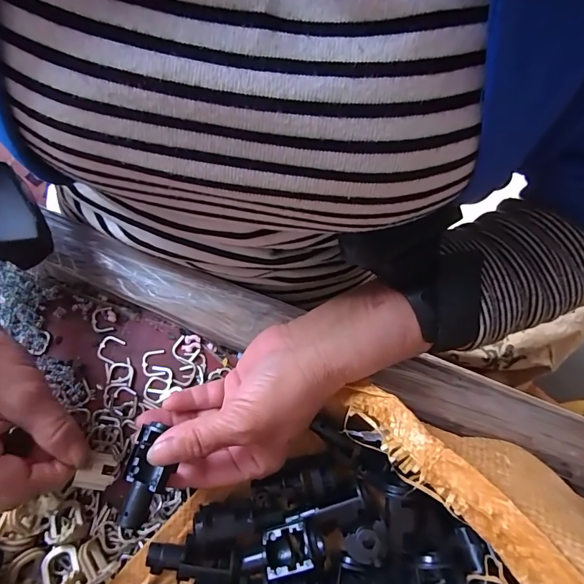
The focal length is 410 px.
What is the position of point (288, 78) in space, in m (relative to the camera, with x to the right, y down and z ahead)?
(-0.002, -0.072, 0.140)

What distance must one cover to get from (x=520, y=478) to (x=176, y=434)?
0.18m

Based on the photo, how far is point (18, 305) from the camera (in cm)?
29.1

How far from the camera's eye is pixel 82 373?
28.5 centimetres

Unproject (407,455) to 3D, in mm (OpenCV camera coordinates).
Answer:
(56, 83, 208)

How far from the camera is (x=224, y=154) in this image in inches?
6.17

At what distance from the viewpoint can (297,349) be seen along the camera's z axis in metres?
0.23

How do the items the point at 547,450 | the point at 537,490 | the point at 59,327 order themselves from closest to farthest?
the point at 537,490 → the point at 547,450 → the point at 59,327

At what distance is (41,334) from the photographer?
29.2cm

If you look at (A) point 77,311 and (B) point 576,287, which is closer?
(B) point 576,287

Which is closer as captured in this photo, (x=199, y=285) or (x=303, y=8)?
(x=303, y=8)

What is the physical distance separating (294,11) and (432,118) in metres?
0.06

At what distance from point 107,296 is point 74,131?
177 mm

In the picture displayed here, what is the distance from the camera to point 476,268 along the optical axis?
218mm

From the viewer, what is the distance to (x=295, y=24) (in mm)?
137

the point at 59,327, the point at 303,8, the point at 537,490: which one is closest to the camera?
the point at 303,8

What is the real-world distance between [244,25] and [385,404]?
0.611ft

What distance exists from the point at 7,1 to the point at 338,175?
0.13 metres

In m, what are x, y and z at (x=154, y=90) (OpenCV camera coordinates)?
(-0.049, -0.069, 0.139)

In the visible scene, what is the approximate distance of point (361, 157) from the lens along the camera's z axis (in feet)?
0.51

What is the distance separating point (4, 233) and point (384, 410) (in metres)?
0.25

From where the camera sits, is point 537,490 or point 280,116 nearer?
point 280,116

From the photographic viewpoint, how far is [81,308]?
0.30 meters
